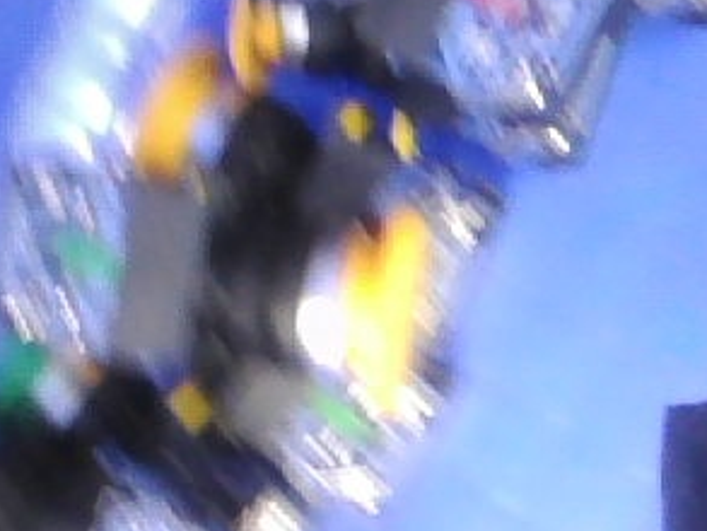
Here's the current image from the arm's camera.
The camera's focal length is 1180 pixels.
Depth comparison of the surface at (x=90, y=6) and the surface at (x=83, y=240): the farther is the surface at (x=90, y=6).
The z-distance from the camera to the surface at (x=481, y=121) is 228 millimeters.
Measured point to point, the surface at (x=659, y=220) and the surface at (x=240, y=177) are 88 millimeters apart.
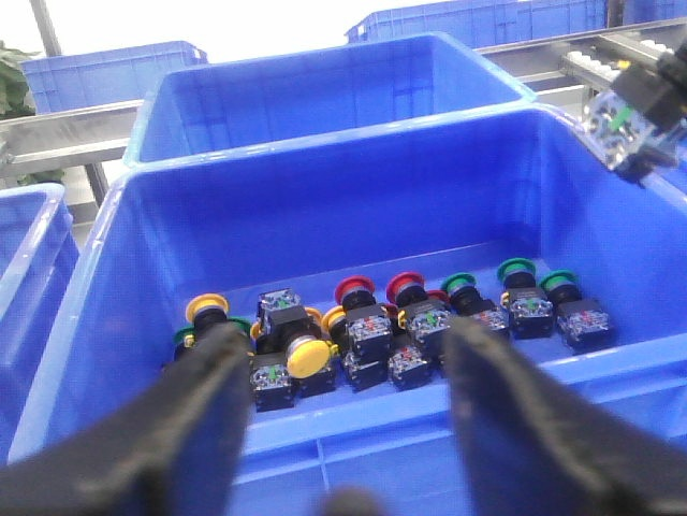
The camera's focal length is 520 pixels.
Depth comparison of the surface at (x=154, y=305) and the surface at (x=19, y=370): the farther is the surface at (x=154, y=305).
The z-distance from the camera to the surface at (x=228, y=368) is 94 millimeters.
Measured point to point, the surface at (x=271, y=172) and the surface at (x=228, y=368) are 428 millimeters apart.
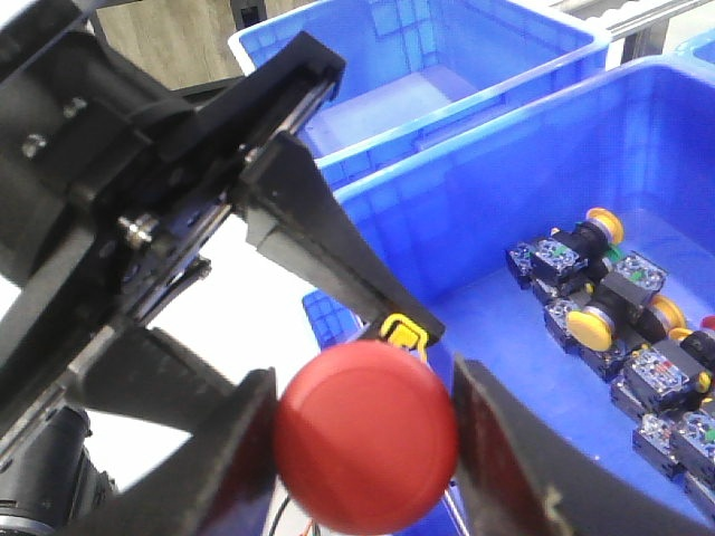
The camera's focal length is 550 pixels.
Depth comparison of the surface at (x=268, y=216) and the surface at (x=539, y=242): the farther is the surface at (x=539, y=242).
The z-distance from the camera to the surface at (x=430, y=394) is 110 millimeters.
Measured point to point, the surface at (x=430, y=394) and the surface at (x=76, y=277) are 88 millimeters apart.
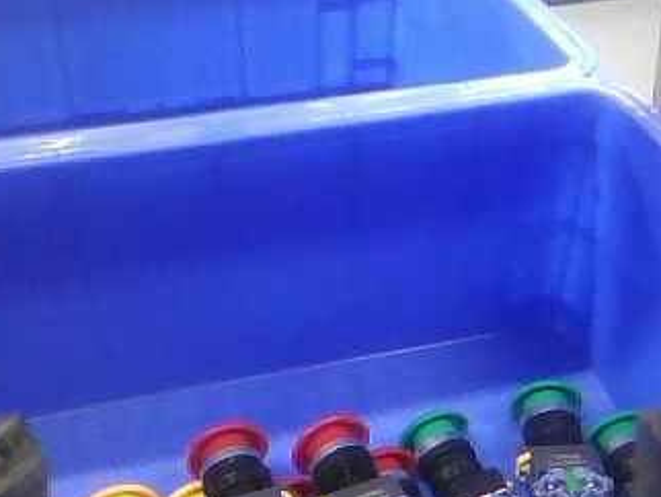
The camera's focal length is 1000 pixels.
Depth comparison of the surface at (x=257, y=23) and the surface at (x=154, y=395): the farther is the surface at (x=257, y=23).
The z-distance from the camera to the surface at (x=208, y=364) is 547 millimeters.
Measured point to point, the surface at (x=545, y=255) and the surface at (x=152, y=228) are 220 millimeters apart.
